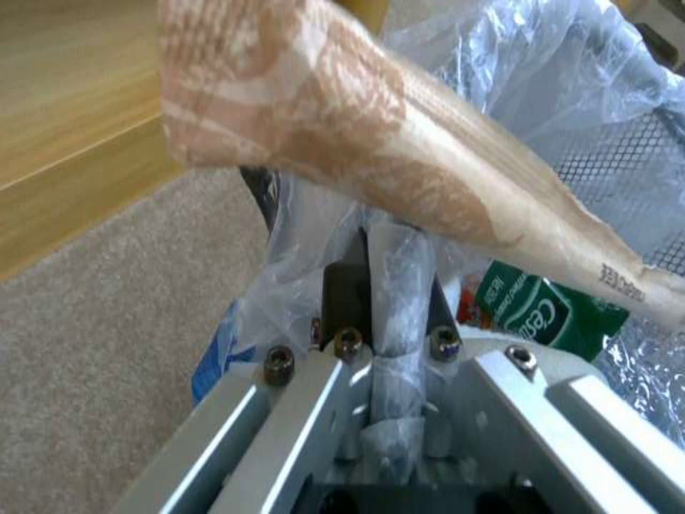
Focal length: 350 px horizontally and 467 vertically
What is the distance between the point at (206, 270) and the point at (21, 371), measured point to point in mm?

187

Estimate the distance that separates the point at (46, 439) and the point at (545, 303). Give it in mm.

414

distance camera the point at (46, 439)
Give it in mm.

314

